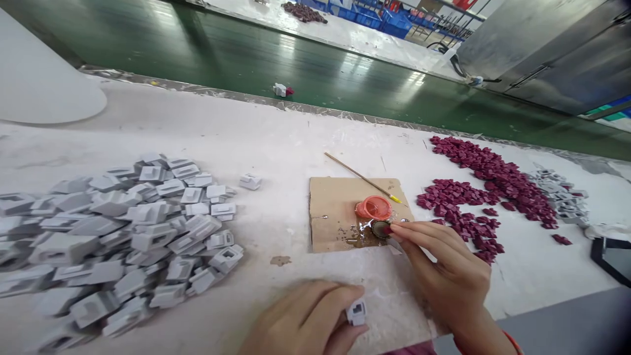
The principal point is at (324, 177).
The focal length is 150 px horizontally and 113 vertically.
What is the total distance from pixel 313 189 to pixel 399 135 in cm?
25.3

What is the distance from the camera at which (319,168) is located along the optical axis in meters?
0.233

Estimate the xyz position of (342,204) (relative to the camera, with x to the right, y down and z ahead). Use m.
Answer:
(0.024, 0.048, 0.207)

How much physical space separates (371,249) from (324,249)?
6.5cm

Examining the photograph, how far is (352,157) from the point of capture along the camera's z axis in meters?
0.262

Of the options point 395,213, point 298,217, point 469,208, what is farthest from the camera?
point 469,208

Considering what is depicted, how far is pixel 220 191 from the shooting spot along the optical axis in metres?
0.162

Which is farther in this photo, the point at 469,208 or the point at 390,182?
the point at 469,208

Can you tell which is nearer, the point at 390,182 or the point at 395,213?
the point at 395,213

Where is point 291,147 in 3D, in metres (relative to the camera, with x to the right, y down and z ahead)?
(-0.050, -0.062, 0.238)

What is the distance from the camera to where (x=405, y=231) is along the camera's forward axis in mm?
166

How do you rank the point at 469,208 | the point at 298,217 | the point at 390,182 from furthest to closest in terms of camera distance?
the point at 469,208
the point at 390,182
the point at 298,217

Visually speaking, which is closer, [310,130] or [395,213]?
[395,213]

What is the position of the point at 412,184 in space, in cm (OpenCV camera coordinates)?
(15.3, 1.7, 26.5)

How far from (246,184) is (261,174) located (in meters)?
0.030

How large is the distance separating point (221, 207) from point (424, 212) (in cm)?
28.0

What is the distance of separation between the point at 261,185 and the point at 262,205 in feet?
0.110

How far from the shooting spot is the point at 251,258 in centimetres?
15.8

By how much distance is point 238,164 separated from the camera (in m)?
0.202

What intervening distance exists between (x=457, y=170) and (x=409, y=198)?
0.553 ft

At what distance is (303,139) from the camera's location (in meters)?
0.253

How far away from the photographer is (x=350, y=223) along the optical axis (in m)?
0.197

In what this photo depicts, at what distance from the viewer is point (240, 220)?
0.565 ft
